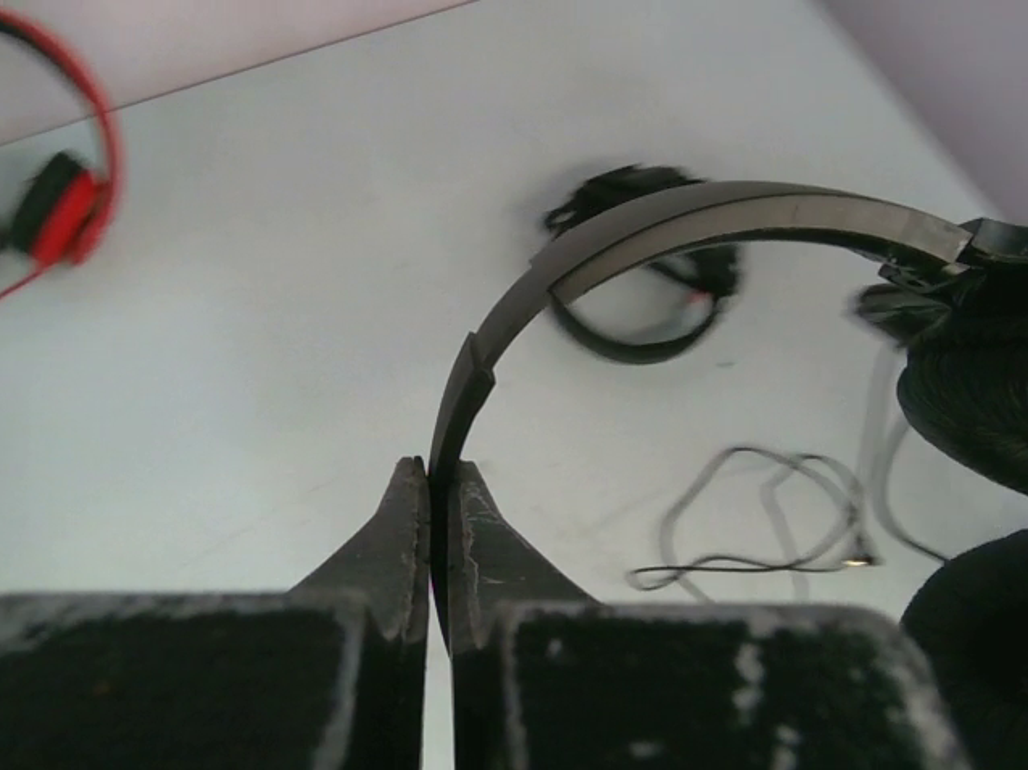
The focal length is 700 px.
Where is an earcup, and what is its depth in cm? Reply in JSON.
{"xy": [57, 205], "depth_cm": 49.7}
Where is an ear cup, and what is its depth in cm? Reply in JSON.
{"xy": [1014, 382], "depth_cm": 11.8}
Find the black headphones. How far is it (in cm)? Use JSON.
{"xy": [1001, 302], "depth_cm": 12.0}
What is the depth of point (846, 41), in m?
0.769
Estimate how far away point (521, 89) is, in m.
0.686
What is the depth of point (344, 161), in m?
0.630
